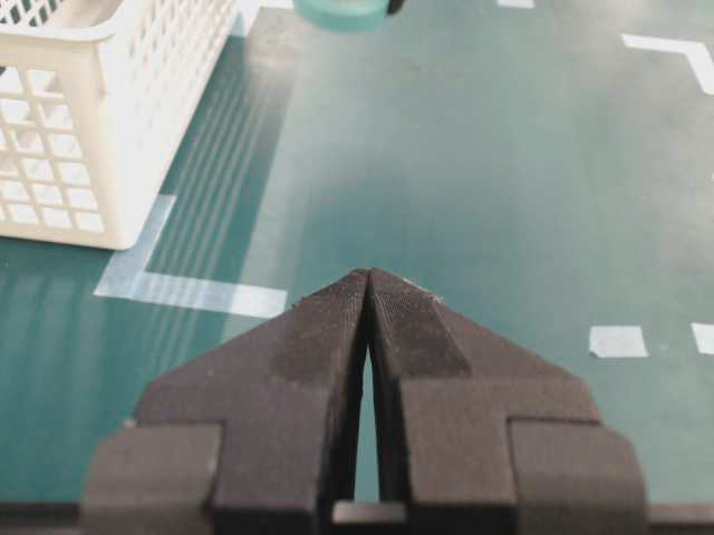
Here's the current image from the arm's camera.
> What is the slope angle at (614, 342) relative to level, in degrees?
0°
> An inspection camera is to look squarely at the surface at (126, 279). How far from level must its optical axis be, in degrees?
89°
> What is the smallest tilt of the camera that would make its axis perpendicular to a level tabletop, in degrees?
44°
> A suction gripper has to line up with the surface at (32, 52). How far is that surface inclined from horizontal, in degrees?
80°
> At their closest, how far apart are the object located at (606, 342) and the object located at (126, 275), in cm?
14 cm
